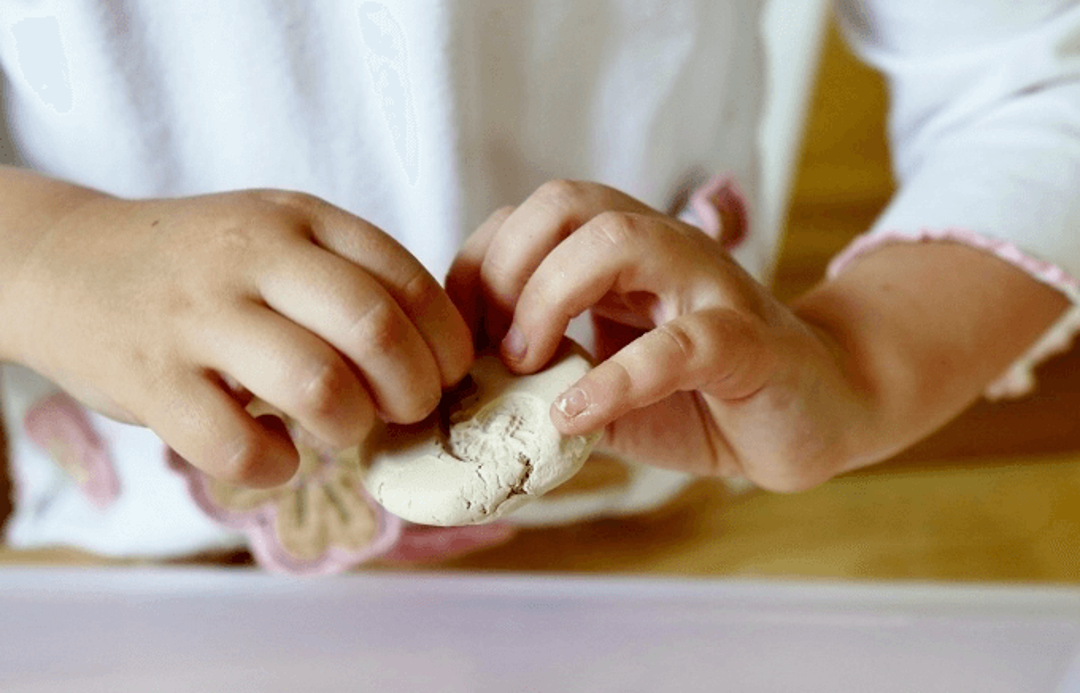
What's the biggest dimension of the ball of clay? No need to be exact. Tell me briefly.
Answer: Measured end to end, the ball of clay is approximately 2 inches.
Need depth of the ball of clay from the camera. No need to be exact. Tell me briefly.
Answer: The ball of clay lies at roughly 12 inches from the camera.
